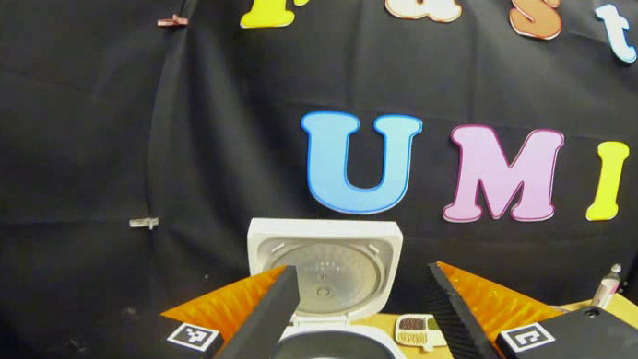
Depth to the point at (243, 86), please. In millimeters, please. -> Maybe 830 millimeters.
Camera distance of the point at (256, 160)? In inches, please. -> Somewhere near 33.5 inches.
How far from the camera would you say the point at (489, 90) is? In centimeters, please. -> Looks like 67.5 centimeters.
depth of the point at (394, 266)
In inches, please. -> Looks like 18.2 inches.
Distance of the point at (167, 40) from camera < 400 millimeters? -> no
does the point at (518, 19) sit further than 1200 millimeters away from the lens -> no
